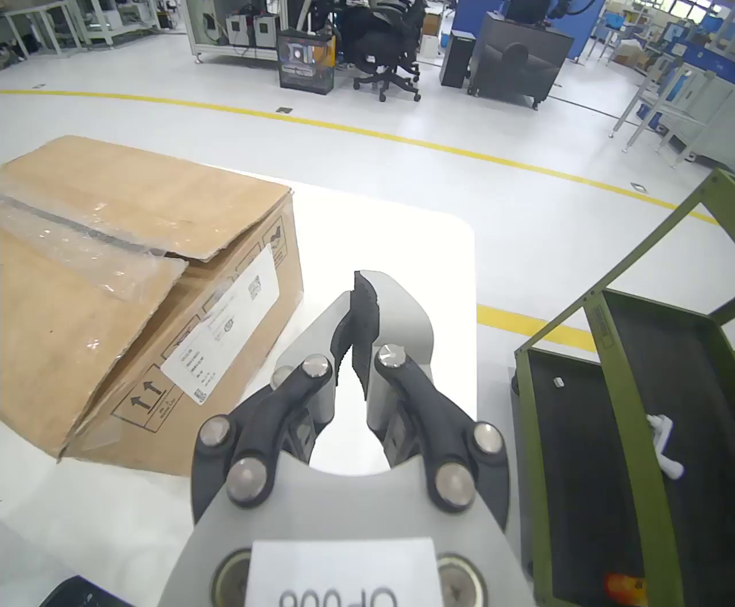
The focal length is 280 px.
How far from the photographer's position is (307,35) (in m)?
2.228

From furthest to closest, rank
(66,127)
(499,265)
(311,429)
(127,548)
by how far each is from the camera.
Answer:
(66,127), (499,265), (127,548), (311,429)

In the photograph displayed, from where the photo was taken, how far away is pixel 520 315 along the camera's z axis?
1154 millimetres

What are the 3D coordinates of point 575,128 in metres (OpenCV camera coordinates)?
(2.193, -1.641, 2.614)

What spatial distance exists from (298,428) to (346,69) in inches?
146.88

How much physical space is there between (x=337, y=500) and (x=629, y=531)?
1052mm

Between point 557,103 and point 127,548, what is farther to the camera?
point 557,103

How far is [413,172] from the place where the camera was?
5.860 ft

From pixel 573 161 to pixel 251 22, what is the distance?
3211 mm

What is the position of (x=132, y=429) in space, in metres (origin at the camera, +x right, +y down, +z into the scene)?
(-0.134, 0.082, 0.155)

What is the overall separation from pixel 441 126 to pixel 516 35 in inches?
51.34

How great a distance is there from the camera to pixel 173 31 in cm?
357.5

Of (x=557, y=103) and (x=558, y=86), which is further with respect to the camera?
(x=558, y=86)

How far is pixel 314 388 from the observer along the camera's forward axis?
79 mm

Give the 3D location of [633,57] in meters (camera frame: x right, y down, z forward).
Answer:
(5.140, -4.337, 4.407)

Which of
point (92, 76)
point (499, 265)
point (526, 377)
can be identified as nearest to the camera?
point (526, 377)

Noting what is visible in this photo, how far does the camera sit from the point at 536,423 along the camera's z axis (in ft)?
2.441

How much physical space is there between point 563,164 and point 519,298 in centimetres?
164.5

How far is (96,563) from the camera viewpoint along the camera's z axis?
0.198 meters

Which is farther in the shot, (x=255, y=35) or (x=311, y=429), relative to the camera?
(x=255, y=35)

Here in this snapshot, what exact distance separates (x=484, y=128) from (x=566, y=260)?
1.580m

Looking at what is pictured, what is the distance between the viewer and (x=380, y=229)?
18.96 inches

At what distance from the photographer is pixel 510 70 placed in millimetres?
2619
